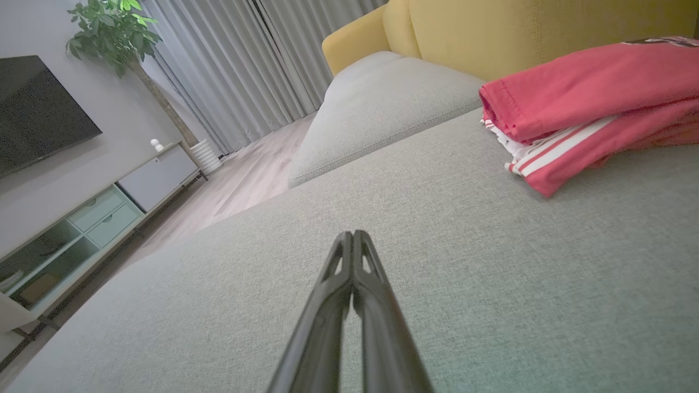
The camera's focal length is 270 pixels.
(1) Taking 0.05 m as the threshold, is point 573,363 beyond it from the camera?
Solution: Yep
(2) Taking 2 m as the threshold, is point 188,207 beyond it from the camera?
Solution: Yep
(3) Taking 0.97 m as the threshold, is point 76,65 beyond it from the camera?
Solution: Yep
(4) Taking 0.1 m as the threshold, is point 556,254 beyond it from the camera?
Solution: Yep
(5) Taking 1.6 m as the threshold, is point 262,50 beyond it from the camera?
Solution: Yep
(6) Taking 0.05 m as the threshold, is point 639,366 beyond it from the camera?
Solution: Yep
